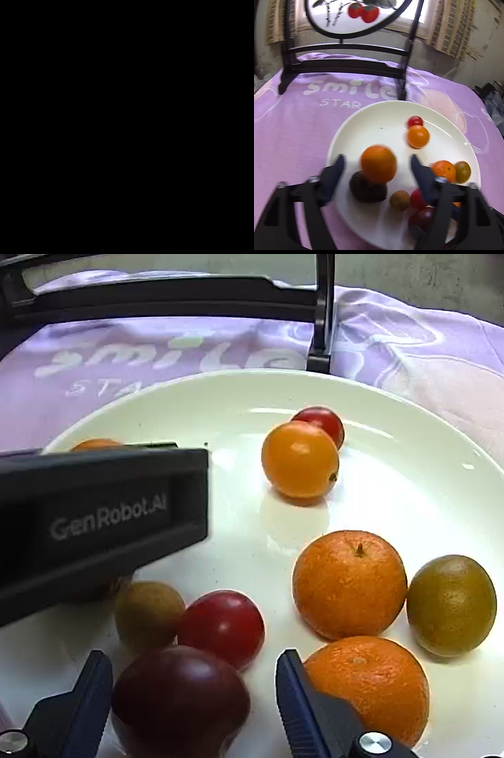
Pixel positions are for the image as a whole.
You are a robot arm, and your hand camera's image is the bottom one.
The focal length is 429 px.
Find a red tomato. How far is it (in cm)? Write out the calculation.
Position in the image: (220, 628)
Edge pixels: (187, 608), (263, 643)
Size in pixels = sqrt((263 - 187)^2 + (643 - 608)^2) = 84 px
Actual size ≈ 2.9 cm
Distance = focal length * actual size / size in pixels = 429 * 2.9 / 84 = 14.8 cm
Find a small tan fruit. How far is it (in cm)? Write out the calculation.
Position in the image: (147, 615)
Edge pixels: (115, 624), (183, 601)
Size in pixels = sqrt((183 - 115)^2 + (624 - 601)^2) = 72 px
Actual size ≈ 2.6 cm
Distance = focal length * actual size / size in pixels = 429 * 2.6 / 72 = 15.5 cm
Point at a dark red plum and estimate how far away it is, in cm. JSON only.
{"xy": [180, 709], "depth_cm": 10.4}
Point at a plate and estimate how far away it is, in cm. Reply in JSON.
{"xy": [470, 469], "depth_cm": 19.0}
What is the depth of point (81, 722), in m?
0.088
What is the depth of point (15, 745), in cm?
7.4
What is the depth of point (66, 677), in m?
0.158
